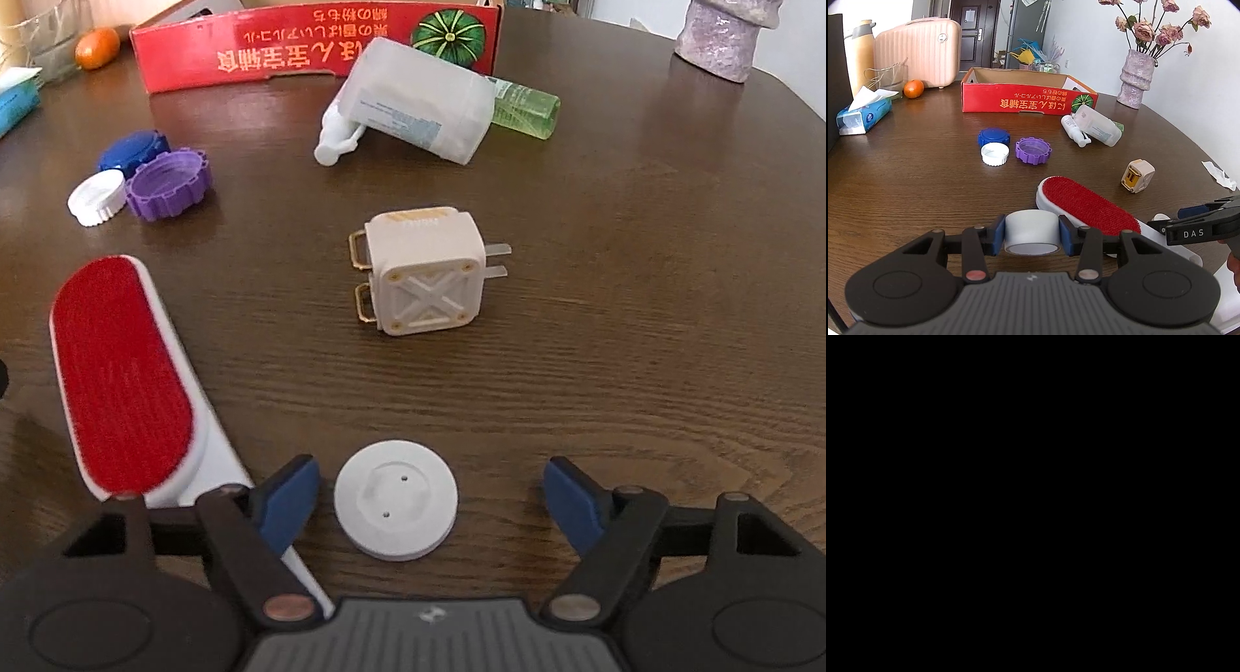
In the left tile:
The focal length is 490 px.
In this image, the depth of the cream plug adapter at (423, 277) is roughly 18.0 cm.
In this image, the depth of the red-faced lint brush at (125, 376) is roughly 15.6 cm.
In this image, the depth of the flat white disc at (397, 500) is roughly 15.1 cm.
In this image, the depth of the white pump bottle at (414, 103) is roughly 25.0 cm.
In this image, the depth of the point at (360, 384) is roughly 19.0 cm.
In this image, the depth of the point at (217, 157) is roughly 29.6 cm.
